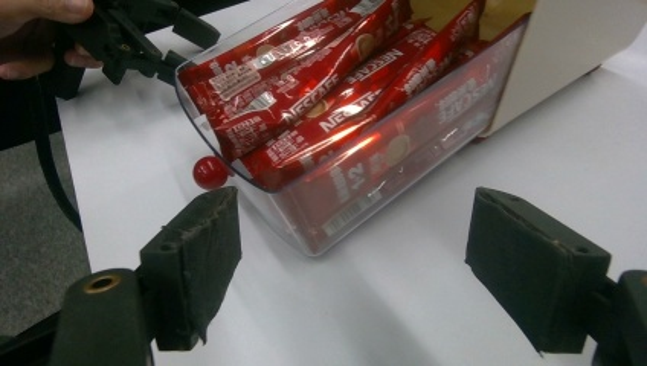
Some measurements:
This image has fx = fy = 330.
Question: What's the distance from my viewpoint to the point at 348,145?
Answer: around 5.2 in

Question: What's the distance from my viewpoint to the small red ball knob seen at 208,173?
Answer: around 6.3 in

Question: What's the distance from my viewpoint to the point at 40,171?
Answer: around 45.7 in

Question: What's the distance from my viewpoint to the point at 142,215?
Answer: around 7.6 in

